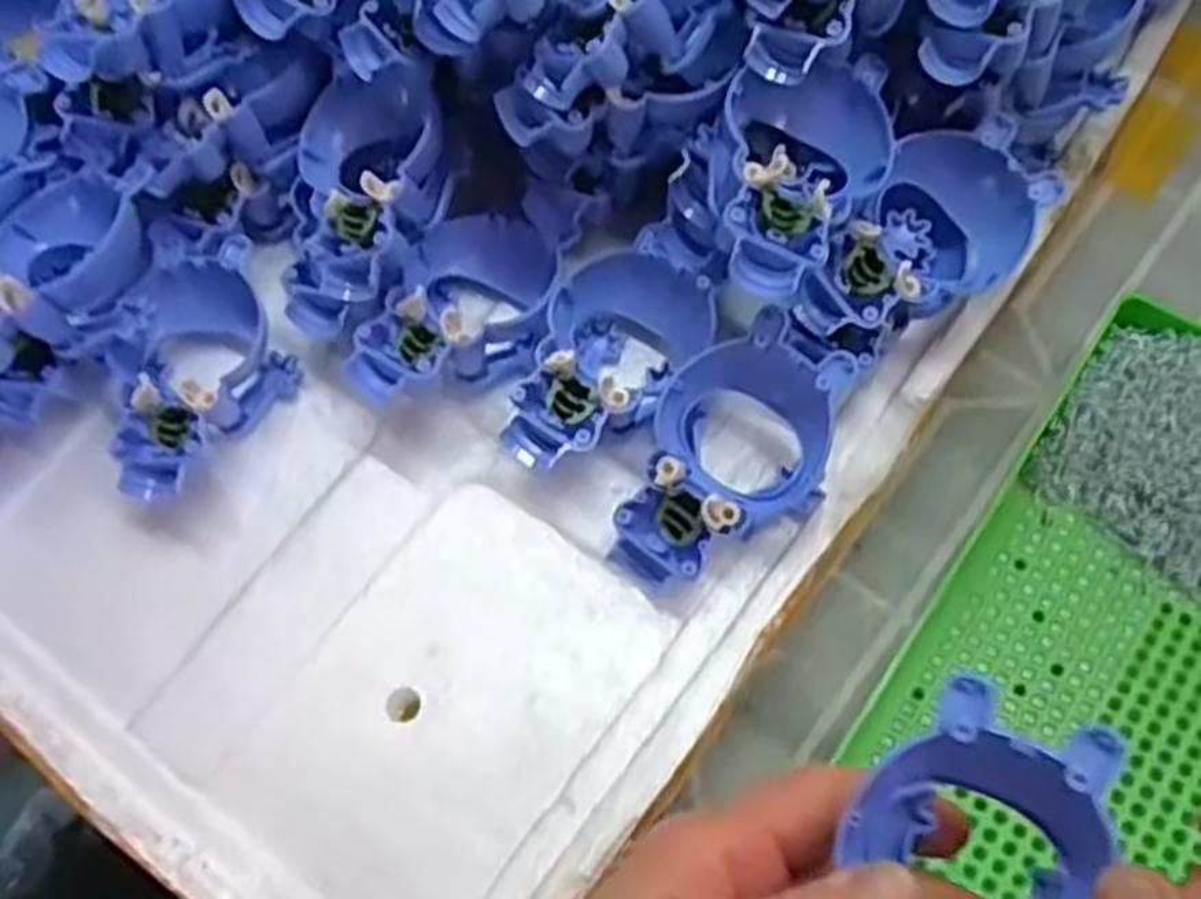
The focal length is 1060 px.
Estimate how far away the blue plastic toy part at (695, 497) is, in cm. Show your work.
Edge pixels: (612, 521), (832, 398)
Actual size ≈ 8.9 cm
Apparent size = √((832 - 612)² + (521 - 398)²) = 252 px
Depth = focal length × actual size / apparent size = 1060 × 8.9 / 252 = 37.4 cm
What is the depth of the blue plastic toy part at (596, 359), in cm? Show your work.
Edge pixels: (683, 268), (519, 460)
Actual size ≈ 9.4 cm
Apparent size = √((683 - 519)² + (460 - 268)²) = 253 px
Depth = focal length × actual size / apparent size = 1060 × 9.4 / 253 = 39.4 cm
